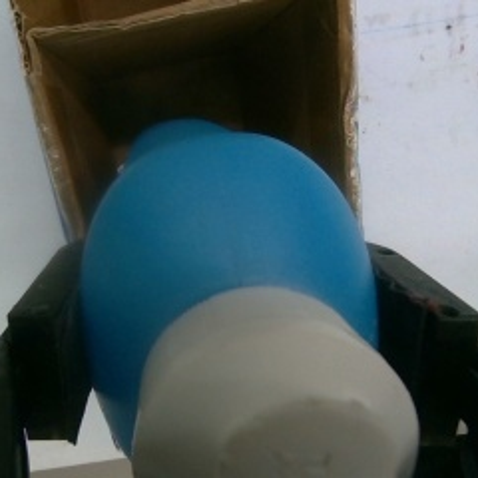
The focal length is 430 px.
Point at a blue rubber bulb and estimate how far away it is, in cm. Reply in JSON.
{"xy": [224, 216], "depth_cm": 7.4}
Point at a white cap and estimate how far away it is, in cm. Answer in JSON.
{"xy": [275, 401], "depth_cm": 4.9}
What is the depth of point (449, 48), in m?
0.292
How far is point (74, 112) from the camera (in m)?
0.177
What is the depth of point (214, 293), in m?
0.068
